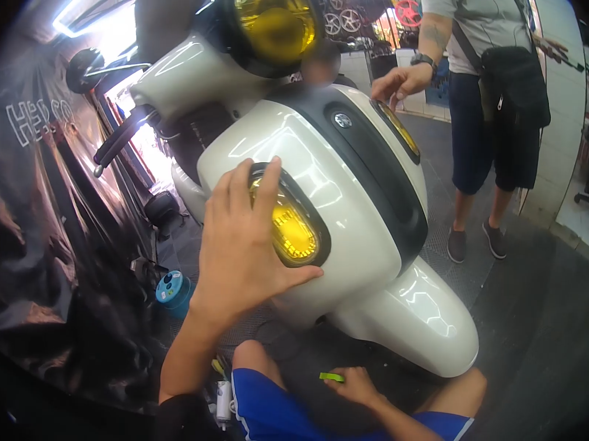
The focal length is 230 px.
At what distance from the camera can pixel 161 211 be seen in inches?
77.80

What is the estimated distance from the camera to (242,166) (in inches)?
9.97

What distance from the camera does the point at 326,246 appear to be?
0.280 meters

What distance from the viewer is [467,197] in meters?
0.787

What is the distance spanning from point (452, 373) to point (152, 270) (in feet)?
5.702

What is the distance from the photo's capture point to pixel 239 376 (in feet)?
1.681

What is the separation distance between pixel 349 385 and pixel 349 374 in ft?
0.091

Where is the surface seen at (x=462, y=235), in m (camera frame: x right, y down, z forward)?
(0.890, 0.073, 0.956)

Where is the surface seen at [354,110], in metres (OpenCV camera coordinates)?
(0.087, -0.163, 0.297)

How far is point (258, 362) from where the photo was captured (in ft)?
1.851

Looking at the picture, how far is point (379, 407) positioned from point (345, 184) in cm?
44.6

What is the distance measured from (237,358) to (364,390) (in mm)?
392

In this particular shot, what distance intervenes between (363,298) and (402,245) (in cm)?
15.0

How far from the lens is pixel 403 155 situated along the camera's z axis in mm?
342

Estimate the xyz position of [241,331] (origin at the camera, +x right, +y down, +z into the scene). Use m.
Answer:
(-0.266, 0.551, 1.009)

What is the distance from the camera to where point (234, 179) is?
0.241m

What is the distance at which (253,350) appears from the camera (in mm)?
593
